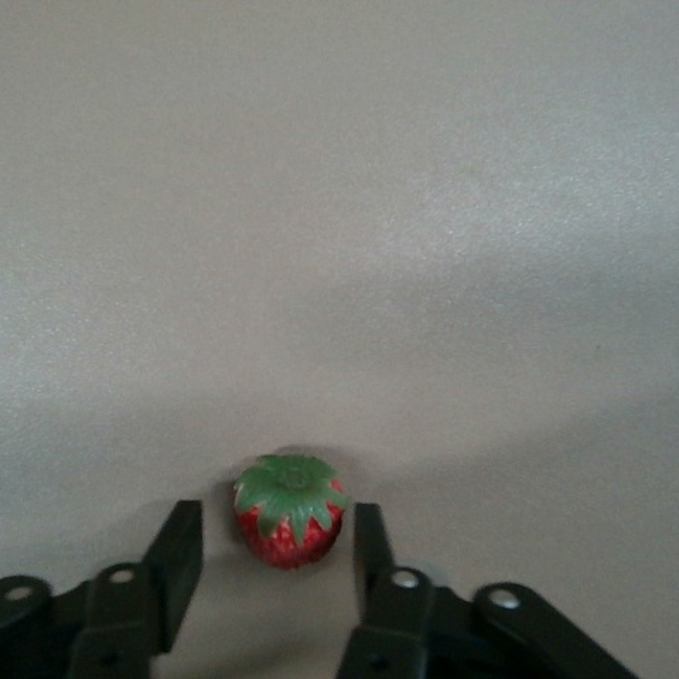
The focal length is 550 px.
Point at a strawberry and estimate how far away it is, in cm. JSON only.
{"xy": [289, 495], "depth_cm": 14.7}
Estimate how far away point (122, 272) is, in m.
0.167
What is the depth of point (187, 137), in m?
0.168
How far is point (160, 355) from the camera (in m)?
0.168
